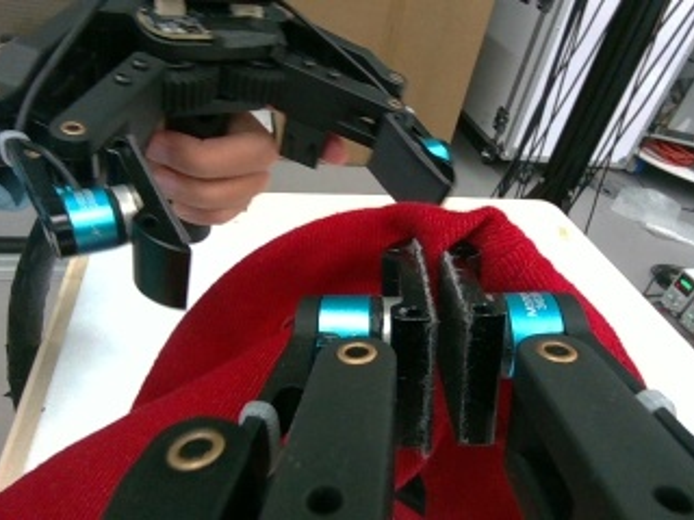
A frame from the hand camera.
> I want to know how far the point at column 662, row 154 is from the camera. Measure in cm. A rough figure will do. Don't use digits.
Two hundred thirty-seven centimetres
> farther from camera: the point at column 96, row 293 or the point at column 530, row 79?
The point at column 530, row 79
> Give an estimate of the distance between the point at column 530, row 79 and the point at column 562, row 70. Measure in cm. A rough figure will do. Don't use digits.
Eighty-five centimetres
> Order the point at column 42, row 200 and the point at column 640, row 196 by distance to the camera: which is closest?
The point at column 42, row 200
